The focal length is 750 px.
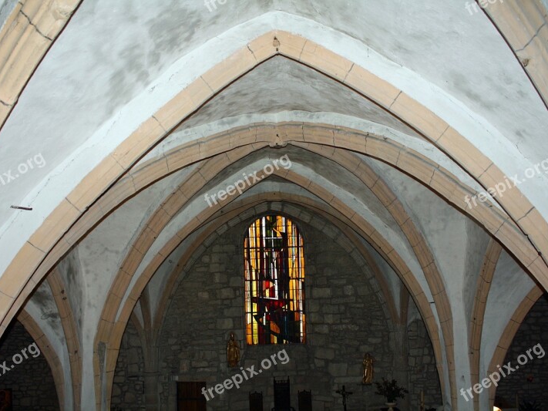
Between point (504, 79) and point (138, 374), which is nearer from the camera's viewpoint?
point (504, 79)

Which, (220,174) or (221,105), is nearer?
(221,105)

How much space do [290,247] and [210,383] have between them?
2944 millimetres

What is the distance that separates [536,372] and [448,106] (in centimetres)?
966

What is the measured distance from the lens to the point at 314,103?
715cm

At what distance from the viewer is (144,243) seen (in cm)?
900

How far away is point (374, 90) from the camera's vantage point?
565 cm

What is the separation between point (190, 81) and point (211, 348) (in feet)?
30.0

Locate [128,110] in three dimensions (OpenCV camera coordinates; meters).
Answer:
(-1.08, -0.70, 5.54)

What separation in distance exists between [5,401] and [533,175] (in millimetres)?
11484

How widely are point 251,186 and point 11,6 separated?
25.7 ft

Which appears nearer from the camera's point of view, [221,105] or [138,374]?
[221,105]

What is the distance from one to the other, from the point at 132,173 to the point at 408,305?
800 cm

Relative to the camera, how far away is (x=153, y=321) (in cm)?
1385

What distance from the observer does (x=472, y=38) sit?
4614 millimetres

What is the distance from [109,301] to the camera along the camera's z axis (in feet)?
30.5

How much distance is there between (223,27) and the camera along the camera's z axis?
5.38 meters

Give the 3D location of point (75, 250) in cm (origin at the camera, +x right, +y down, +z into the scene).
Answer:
(-240, 54, 906)

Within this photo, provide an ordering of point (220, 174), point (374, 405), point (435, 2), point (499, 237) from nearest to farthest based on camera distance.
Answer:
point (435, 2) < point (499, 237) < point (220, 174) < point (374, 405)

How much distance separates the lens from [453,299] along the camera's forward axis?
9.06 meters

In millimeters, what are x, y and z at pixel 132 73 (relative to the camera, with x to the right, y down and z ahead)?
(-978, -909, 5156)

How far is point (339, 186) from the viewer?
9.82 meters

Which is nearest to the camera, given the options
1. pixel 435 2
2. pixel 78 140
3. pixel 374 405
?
pixel 435 2
